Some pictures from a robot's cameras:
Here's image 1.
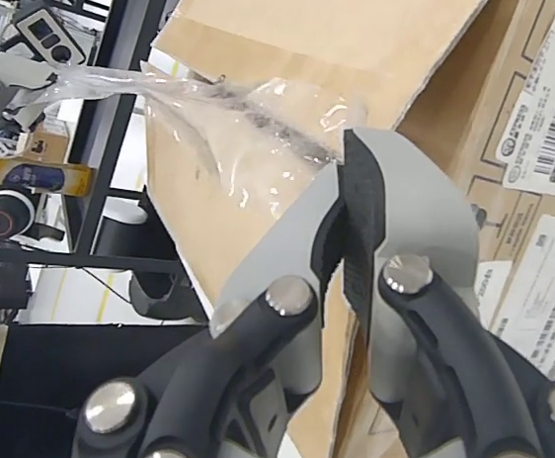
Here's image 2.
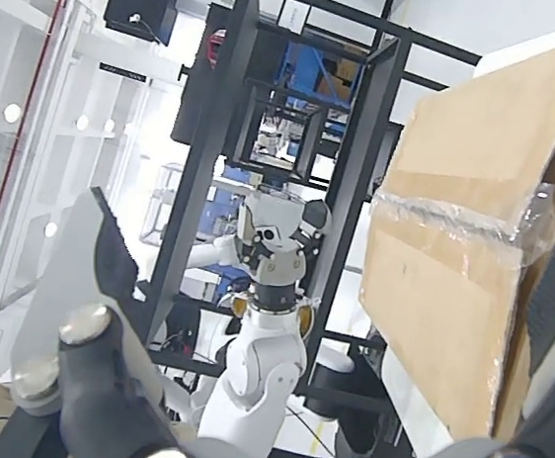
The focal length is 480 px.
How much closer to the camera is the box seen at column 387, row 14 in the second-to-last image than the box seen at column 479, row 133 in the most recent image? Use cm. 15.3 centimetres
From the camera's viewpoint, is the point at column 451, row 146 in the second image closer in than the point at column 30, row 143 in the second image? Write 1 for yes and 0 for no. 1
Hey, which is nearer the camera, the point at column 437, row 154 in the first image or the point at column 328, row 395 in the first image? the point at column 437, row 154 in the first image
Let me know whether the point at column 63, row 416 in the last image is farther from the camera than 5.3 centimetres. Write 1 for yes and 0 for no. 1
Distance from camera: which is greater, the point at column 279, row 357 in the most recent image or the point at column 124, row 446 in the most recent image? the point at column 279, row 357 in the most recent image
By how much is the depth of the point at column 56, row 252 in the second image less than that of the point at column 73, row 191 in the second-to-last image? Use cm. 90.6 centimetres
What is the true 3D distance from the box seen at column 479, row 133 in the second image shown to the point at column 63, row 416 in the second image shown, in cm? around 30.8 centimetres
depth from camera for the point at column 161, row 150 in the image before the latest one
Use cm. around 38.9 centimetres
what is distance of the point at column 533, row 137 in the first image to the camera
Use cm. around 16.2 centimetres
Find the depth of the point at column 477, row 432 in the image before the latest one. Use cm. around 6.4 centimetres
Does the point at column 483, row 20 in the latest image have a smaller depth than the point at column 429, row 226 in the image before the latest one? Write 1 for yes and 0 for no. 0
